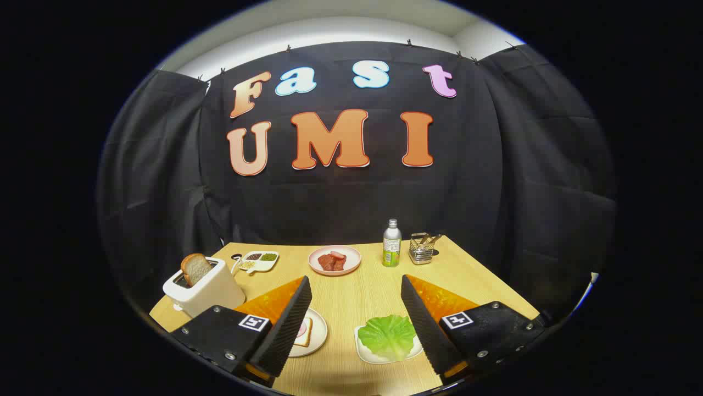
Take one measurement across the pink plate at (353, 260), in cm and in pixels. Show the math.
Actual size ≈ 20.3 cm
Opposite edges: (308, 260), (360, 260)
Size in the image = 360 − 308 = 52 px
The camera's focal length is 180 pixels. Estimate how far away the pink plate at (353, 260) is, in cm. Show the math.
Depth = focal length × actual size ÷ size in the image = 180 × 20.3 ÷ 52 = 70.3 cm
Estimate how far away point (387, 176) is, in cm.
82.9
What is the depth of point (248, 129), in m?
0.79
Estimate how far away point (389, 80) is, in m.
0.68
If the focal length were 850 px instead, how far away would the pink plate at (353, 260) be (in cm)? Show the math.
Depth = focal length × actual size ÷ size in the image = 850 × 20.3 ÷ 52 = 331.8 cm
